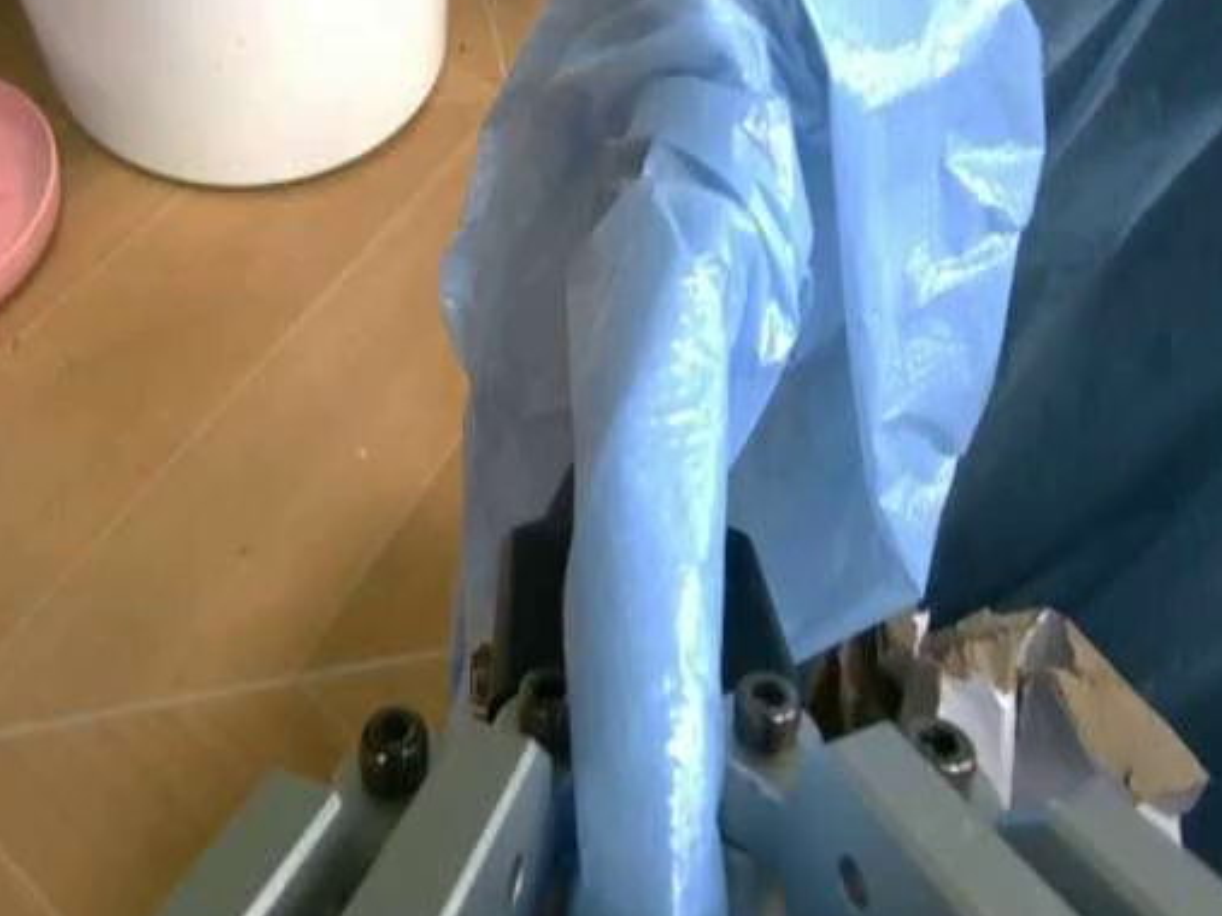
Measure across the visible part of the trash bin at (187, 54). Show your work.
True span ≈ 30.1 cm
Edge pixels: (44, 54), (442, 54)
Span in the image = 442 - 44 = 398 px
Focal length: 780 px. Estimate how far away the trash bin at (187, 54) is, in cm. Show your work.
Depth = focal length * true span / span in the image = 780 * 30.1 / 398 = 59.0 cm
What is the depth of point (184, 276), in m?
0.570
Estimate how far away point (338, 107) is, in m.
0.597
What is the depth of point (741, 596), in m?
0.115
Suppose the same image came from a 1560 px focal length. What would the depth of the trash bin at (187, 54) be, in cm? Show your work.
Depth = focal length * true span / span in the image = 1560 * 30.1 / 398 = 118.0 cm
